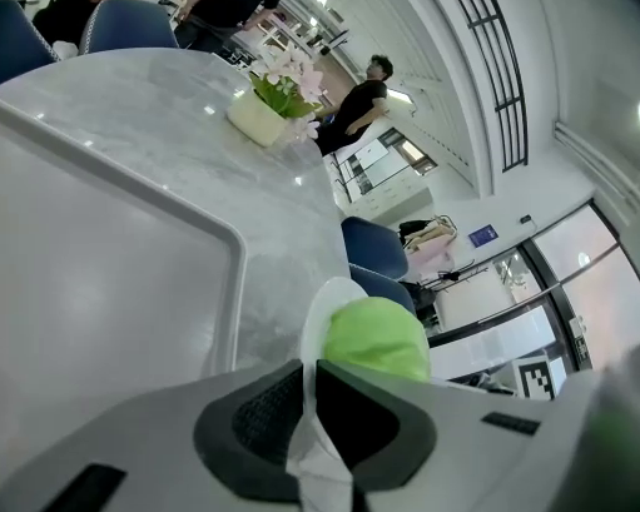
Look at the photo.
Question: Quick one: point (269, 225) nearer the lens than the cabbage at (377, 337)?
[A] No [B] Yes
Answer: [A] No

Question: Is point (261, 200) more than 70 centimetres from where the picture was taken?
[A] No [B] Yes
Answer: [A] No

